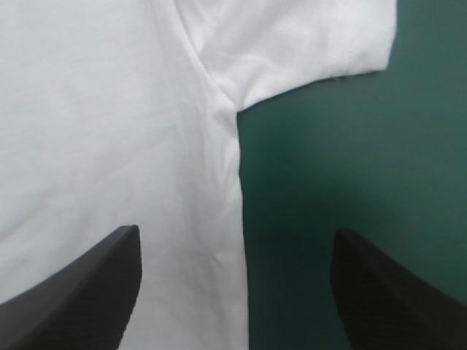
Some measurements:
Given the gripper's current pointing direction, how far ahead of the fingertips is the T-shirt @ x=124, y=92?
5.5 cm.
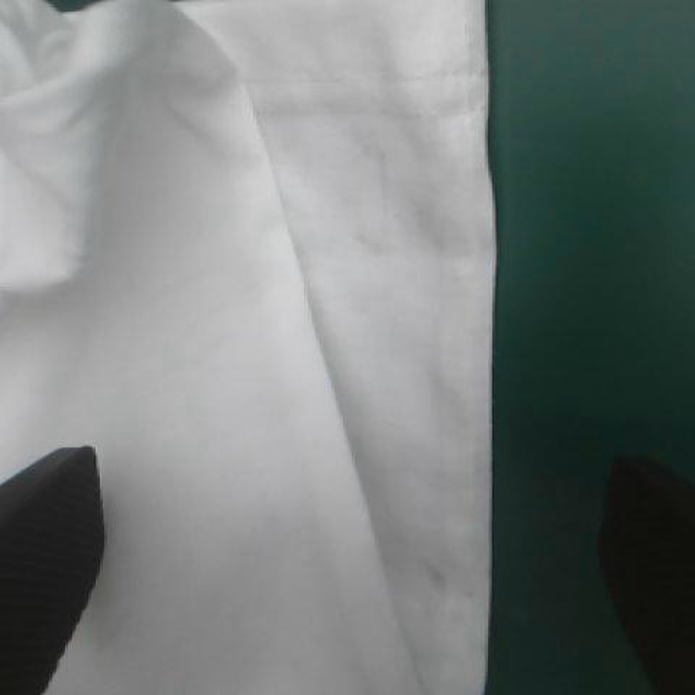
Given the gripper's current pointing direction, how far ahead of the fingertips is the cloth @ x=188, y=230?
4.4 cm.
